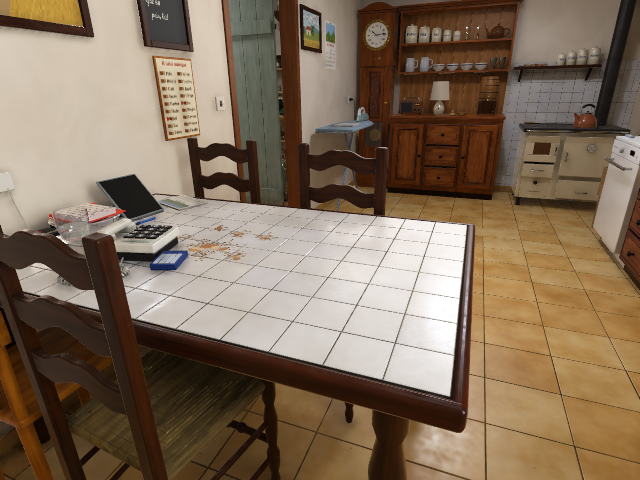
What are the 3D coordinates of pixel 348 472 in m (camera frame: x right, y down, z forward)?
(0.097, 0.795, 1.316)

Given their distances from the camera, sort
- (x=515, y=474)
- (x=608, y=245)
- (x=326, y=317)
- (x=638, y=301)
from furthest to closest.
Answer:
(x=608, y=245)
(x=638, y=301)
(x=515, y=474)
(x=326, y=317)

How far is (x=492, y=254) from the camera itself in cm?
299.8

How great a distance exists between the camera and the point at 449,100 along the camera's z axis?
460.4cm

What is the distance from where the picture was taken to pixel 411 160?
452.3cm

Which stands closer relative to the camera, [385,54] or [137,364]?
[137,364]

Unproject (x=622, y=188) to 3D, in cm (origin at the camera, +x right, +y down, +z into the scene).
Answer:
(213.2, -36.3, 271.4)

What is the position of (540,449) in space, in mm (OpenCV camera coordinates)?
(794, 755, 1387)

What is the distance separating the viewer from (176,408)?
100.7 cm

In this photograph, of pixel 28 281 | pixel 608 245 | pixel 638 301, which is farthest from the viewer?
pixel 608 245

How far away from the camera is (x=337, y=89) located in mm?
4193

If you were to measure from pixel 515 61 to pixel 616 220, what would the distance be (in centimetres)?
237.2

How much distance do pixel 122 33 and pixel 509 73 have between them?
410.8cm

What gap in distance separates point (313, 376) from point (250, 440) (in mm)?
563

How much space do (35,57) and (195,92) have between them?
848 millimetres

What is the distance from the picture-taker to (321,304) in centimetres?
88.7

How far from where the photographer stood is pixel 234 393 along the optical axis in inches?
41.49

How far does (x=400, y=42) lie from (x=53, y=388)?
4644 millimetres

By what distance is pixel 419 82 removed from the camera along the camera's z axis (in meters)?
4.655

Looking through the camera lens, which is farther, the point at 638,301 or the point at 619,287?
the point at 619,287

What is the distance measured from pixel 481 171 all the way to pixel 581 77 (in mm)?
1386

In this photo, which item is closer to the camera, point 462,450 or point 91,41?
point 462,450

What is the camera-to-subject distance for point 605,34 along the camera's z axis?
390.1 cm
